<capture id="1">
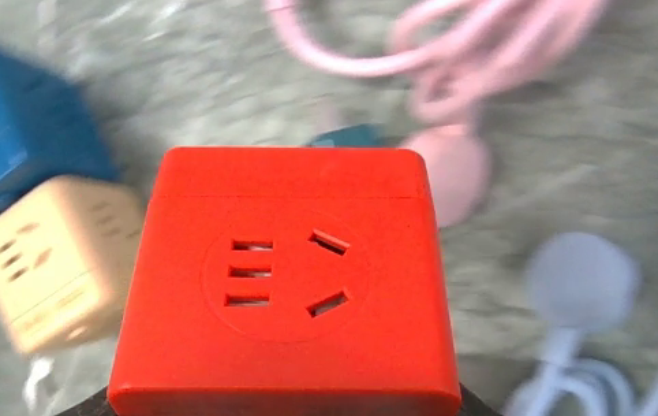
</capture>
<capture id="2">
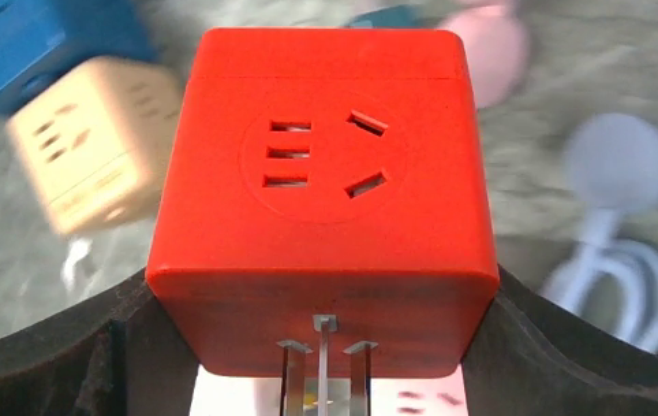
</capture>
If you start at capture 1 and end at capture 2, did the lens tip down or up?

down

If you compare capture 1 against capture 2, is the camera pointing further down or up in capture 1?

up

